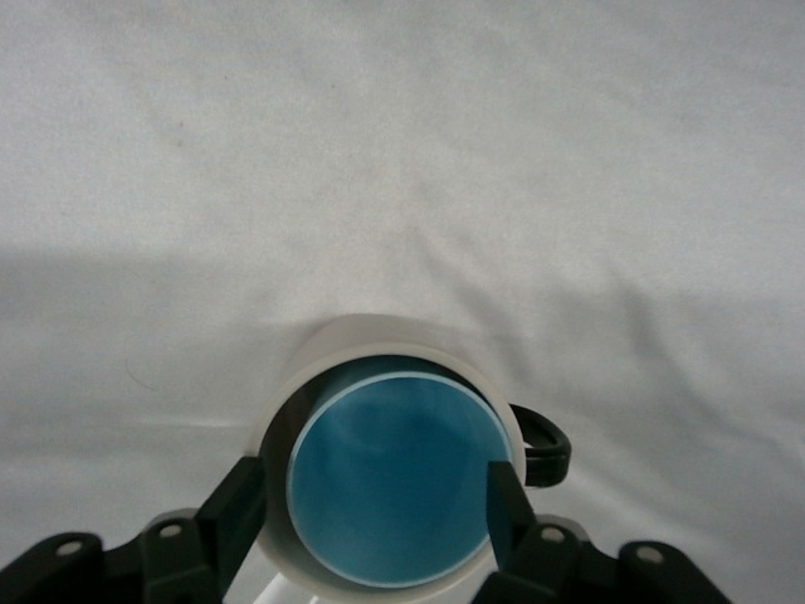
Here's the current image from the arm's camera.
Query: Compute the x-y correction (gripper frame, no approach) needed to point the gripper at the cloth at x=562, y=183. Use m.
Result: right by 0.087 metres and up by 0.117 metres
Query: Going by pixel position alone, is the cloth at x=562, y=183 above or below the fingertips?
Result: above
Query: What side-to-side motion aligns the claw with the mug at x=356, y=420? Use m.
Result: left by 0.013 metres
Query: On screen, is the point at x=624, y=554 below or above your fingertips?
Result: below
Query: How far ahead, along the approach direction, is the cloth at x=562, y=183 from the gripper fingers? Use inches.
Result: 3.4 inches
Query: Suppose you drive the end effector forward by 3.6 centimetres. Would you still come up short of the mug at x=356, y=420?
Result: yep
